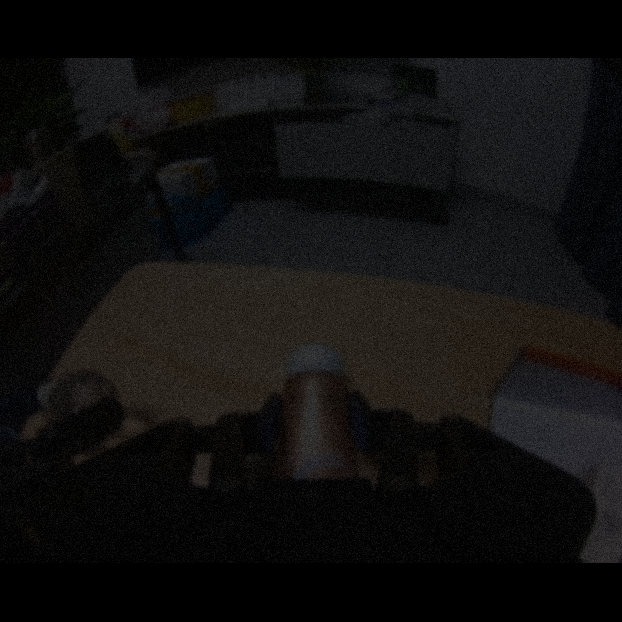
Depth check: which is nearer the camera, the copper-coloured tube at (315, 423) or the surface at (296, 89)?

The copper-coloured tube at (315, 423)

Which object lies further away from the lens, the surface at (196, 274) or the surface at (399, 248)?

The surface at (399, 248)

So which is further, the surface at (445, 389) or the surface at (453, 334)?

The surface at (453, 334)

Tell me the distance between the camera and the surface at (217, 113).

About 970 mm

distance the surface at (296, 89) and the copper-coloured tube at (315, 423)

About 1445 mm

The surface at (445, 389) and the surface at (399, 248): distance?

About 857 mm

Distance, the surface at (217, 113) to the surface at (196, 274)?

About 1202 mm

